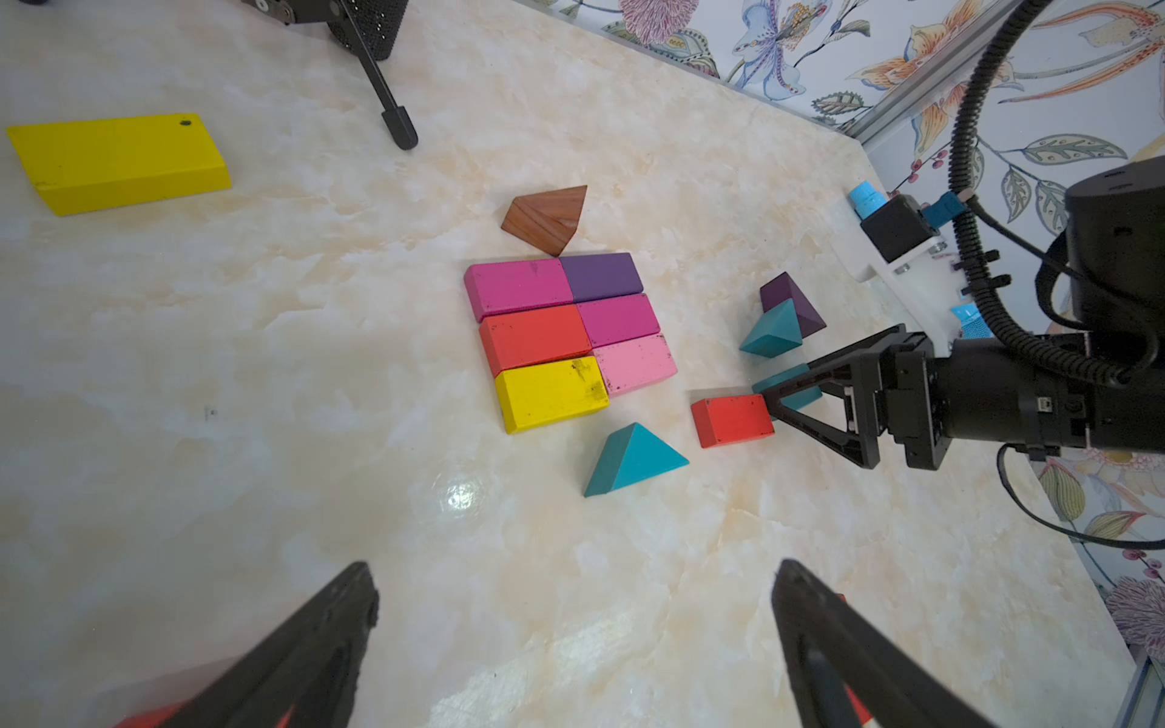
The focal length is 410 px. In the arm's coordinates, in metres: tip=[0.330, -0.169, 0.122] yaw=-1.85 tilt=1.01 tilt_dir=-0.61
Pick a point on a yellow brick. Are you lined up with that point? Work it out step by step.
Yellow brick: pixel (94, 165)
Going straight down, the gripper lands at: (464, 579)
Error right in the image: about -0.170 m
Error up in the image: about 0.142 m
Image right, in the arm's axes = (cos(yaw), sin(yaw)) = (cos(-1.85), sin(-1.85)) = (-0.276, -0.961)
Image up, in the arm's axes = (-sin(yaw), cos(yaw)) = (0.961, -0.276)
Move = error right * image right + error up * image up = -0.170 * (-0.276, -0.961) + 0.142 * (0.961, -0.276) = (0.183, 0.124) m
Goal = tip + move = (0.330, -0.169) + (0.183, 0.124) = (0.513, -0.045) m
Distance to move = sqrt(0.183^2 + 0.124^2) = 0.221 m
Lined up (within 0.02 m)? 0.221 >= 0.02, so no
